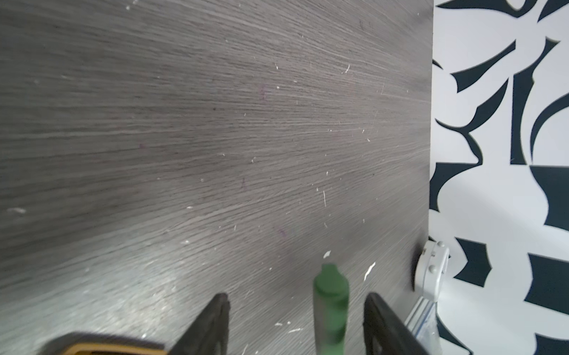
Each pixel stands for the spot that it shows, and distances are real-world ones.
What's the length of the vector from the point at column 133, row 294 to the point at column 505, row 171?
24.8 inches

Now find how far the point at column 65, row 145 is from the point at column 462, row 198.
25.7 inches

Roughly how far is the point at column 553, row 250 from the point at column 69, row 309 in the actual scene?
27.1 inches

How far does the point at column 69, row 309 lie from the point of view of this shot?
4.5 inches

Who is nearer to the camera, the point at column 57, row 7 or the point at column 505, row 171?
The point at column 57, row 7

